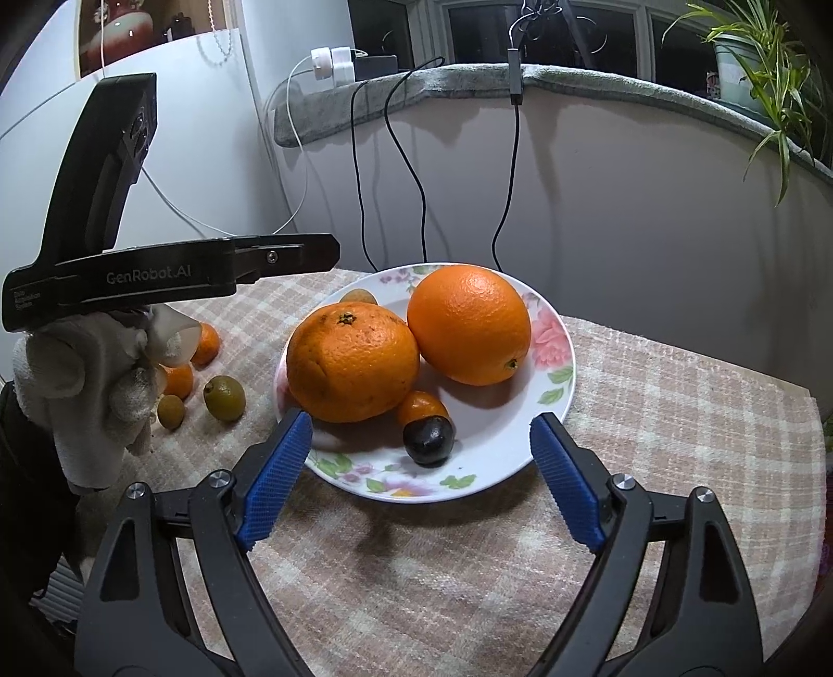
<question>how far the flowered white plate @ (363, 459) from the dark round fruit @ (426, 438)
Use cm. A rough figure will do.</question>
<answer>4 centimetres</answer>
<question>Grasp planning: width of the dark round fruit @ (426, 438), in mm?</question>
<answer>24 millimetres</answer>
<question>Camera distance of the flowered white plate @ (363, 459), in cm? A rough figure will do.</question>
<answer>15 centimetres</answer>
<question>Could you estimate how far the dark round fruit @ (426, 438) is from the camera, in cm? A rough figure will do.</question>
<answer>14 centimetres</answer>
